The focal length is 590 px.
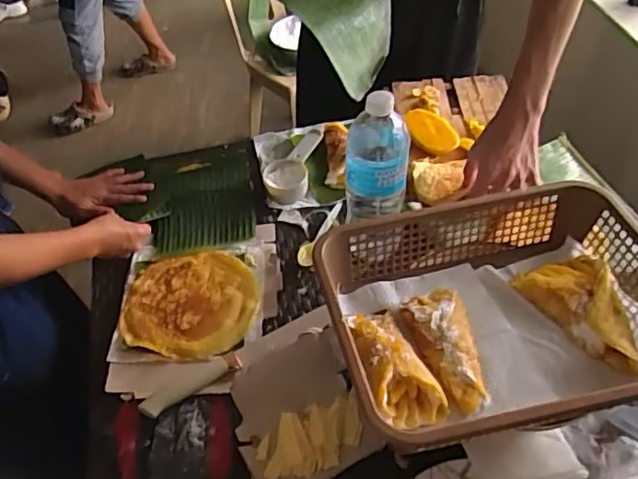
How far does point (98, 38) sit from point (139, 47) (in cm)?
40.5

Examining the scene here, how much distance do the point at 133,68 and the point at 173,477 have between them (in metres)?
2.35

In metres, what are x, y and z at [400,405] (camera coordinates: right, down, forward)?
(0.082, 0.169, 0.613)

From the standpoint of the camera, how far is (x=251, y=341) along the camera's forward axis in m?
0.77

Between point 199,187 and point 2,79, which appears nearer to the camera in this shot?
point 199,187

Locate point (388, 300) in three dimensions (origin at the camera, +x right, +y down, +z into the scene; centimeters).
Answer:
(8.3, 7.3, 72.3)

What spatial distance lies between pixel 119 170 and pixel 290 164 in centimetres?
29.7

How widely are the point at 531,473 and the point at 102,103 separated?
2.22m

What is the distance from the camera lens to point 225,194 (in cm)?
95.7

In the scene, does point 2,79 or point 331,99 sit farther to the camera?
point 2,79

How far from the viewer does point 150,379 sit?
2.422 feet

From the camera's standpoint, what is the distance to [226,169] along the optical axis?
0.98 metres

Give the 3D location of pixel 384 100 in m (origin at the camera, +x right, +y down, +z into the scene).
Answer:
(0.075, -0.162, 0.695)

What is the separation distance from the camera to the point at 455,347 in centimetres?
65.0

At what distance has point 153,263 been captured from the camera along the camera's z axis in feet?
2.81

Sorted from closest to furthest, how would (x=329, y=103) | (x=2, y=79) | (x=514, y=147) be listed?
(x=514, y=147) → (x=329, y=103) → (x=2, y=79)

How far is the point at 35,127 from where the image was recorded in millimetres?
2424

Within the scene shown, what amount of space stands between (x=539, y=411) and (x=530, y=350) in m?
0.15

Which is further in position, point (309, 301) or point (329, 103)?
point (329, 103)

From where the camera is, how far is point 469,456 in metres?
0.66

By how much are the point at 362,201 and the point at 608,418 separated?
1.286 feet

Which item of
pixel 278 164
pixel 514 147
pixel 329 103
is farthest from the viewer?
pixel 329 103

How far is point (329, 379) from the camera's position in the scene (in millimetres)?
728
